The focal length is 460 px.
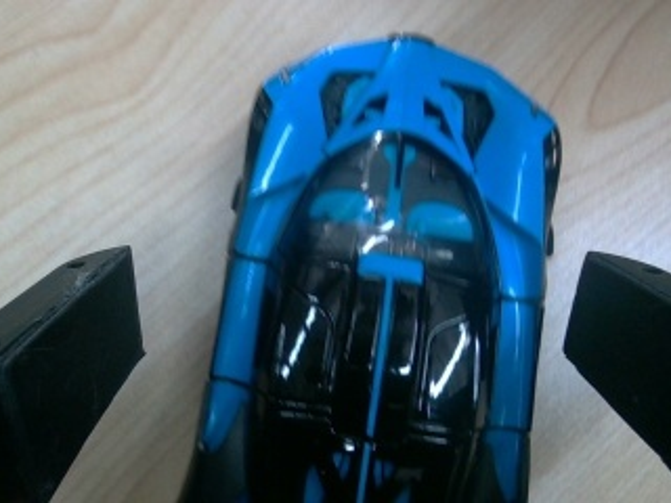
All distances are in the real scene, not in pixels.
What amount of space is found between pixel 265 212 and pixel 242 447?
0.150ft

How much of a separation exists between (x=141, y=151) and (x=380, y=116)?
6.7cm

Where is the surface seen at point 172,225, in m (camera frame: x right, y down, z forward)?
(-0.043, -0.007, 0.118)

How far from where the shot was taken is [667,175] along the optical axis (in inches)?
4.83

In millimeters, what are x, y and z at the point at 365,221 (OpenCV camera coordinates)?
(6, -6, 93)

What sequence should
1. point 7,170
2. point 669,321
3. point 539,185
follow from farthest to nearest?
point 7,170, point 539,185, point 669,321

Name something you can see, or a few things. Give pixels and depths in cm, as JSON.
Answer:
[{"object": "toy car", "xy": [391, 283], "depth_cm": 7.7}]

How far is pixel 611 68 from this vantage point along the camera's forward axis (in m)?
0.129

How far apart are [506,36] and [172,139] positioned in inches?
3.85

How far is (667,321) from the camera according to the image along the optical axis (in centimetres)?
7.2

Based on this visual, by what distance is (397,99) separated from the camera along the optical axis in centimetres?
10.0

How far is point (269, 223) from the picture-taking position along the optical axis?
0.095 meters

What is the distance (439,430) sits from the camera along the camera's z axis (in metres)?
0.074

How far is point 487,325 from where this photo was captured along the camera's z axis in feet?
0.284

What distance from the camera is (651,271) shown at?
8.1 cm

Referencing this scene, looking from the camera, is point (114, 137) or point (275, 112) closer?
point (275, 112)

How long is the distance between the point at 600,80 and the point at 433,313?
0.312ft

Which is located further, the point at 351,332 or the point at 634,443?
the point at 634,443
